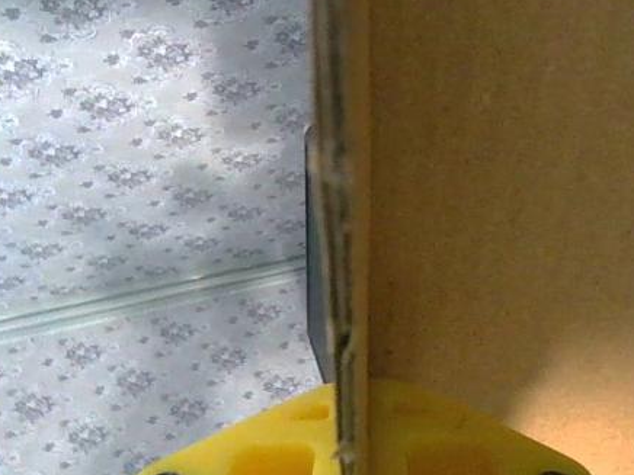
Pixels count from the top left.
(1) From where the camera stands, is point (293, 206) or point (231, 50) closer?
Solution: point (231, 50)
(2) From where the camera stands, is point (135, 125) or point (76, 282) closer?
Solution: point (135, 125)
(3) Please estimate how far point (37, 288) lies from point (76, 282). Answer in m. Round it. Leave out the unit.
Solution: 0.05
